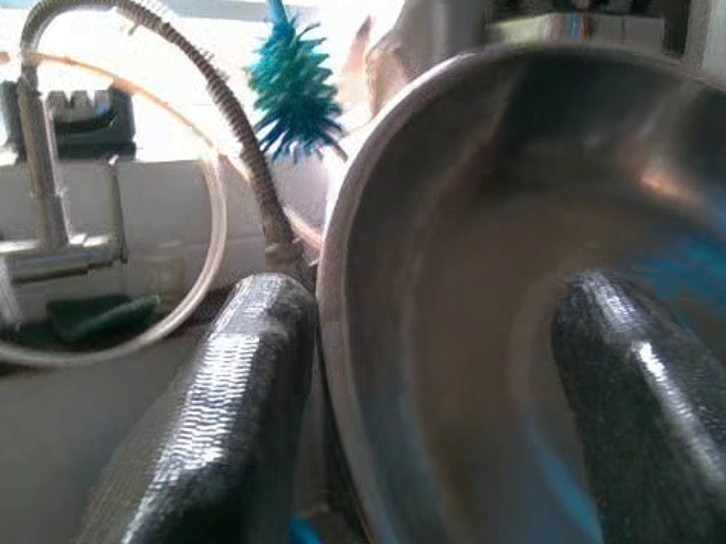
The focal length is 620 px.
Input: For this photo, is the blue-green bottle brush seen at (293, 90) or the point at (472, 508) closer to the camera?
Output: the point at (472, 508)
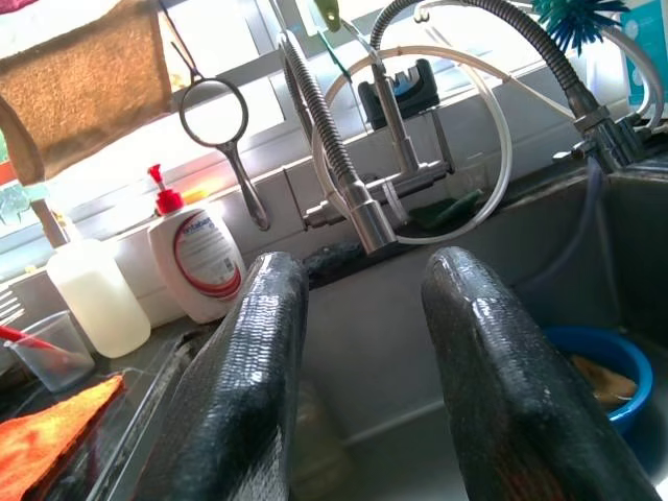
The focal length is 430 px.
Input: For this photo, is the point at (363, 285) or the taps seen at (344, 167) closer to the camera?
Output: the taps seen at (344, 167)
